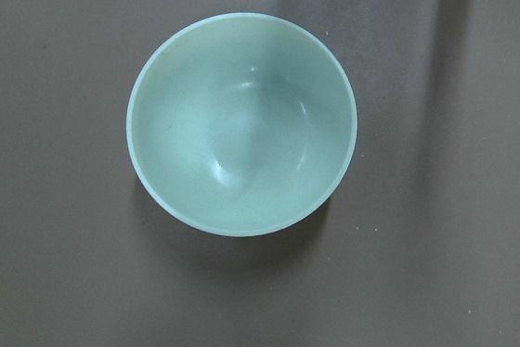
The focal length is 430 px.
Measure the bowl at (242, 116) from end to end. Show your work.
Actual size ~ 13.4 cm
Endpoints: (126, 124), (356, 124)
Size in the image = 356 - 126 = 230 px
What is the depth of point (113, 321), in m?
0.28
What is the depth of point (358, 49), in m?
0.32
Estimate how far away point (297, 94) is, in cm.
29.9
